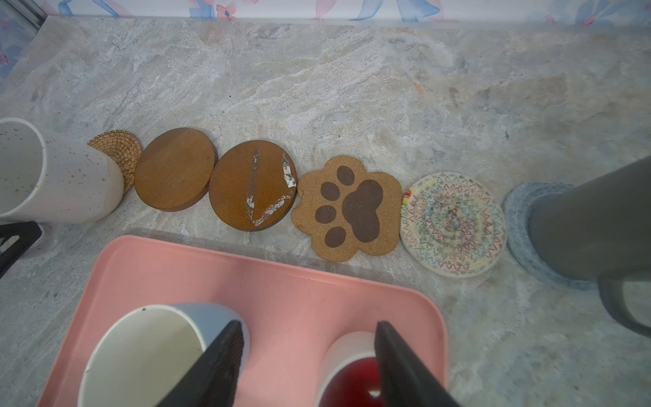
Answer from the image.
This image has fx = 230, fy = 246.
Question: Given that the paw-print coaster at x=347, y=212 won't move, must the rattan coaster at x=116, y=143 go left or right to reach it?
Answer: Right

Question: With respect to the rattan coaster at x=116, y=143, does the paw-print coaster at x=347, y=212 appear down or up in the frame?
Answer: Down

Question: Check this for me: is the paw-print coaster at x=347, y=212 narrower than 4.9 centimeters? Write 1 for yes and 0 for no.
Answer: 0

